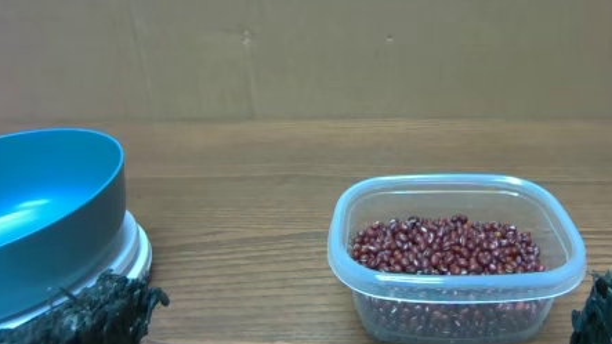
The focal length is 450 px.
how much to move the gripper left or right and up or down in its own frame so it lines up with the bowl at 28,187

It's 28.3 centimeters to the left and 11.9 centimeters down in the gripper's frame.

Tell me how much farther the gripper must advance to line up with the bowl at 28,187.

The bowl at 28,187: 24.2 centimeters.

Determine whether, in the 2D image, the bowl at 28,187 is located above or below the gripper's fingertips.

The bowl at 28,187 appears above the gripper's fingertips in the 2D image.

